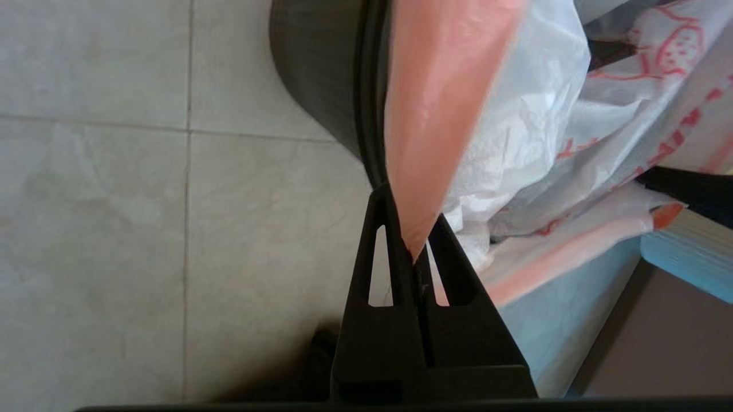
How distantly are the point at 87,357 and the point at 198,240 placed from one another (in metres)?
0.19

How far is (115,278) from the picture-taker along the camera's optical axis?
0.41 meters

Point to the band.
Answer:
(435, 115)

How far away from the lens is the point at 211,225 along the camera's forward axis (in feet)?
1.43

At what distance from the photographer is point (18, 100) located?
31.8 cm

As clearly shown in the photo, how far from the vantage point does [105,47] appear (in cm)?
32.9

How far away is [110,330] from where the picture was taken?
1.418 ft

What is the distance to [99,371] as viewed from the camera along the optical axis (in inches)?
17.61

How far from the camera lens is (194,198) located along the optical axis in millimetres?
415

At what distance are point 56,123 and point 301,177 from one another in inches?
9.41

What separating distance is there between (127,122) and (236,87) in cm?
10.8

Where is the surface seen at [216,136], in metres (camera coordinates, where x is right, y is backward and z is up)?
(-0.158, -0.399, 0.079)

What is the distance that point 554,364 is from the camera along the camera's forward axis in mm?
1076

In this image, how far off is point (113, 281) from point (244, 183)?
17.8 cm

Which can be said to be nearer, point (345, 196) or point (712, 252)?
point (345, 196)

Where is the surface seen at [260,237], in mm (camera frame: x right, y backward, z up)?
(-131, -472, -34)

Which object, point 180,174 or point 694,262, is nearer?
point 180,174

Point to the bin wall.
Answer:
(320, 75)

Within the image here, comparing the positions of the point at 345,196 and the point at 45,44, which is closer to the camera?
the point at 45,44
